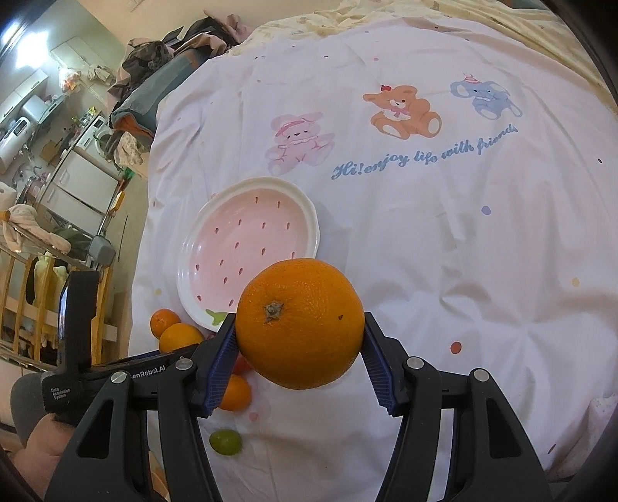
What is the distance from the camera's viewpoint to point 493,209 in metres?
0.177

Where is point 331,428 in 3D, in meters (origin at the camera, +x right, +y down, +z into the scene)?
(0.027, 0.142, 0.159)

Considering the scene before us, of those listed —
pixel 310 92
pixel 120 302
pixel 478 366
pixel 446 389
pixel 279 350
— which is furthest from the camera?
pixel 120 302

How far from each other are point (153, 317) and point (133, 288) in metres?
0.117

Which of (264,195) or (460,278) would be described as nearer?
(460,278)

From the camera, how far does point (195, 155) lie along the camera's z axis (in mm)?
413

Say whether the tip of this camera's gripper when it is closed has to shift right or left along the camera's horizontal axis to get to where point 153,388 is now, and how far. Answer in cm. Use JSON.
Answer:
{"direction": "left", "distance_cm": 5.1}

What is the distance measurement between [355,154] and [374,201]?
79 millimetres

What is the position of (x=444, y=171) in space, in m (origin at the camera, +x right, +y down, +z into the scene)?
(0.166, -0.098, 0.223)

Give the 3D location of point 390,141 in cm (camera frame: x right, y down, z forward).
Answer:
(11.6, -14.8, 26.4)

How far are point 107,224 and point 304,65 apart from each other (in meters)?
2.411

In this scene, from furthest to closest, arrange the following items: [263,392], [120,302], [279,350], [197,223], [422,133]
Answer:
[120,302], [197,223], [422,133], [263,392], [279,350]

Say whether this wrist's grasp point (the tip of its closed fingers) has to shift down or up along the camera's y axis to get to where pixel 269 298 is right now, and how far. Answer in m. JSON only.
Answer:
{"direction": "up", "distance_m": 0.019}

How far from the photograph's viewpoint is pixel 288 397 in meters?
0.194

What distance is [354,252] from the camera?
0.758 feet

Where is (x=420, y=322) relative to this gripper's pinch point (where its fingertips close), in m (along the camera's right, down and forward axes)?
(0.103, 0.020, 0.052)

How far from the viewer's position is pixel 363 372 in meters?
0.179

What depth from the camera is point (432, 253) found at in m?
0.201

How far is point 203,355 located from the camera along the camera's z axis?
0.081 m

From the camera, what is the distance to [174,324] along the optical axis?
0.816 feet

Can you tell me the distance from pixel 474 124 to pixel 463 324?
261 mm

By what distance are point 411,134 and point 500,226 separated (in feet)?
0.538

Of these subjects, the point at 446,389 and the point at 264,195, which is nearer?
the point at 446,389

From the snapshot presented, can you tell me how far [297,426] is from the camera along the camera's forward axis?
6.76 inches

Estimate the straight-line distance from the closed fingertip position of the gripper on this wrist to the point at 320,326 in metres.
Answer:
0.041

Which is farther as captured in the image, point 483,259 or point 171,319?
point 171,319

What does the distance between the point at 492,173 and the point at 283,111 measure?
35.7 centimetres
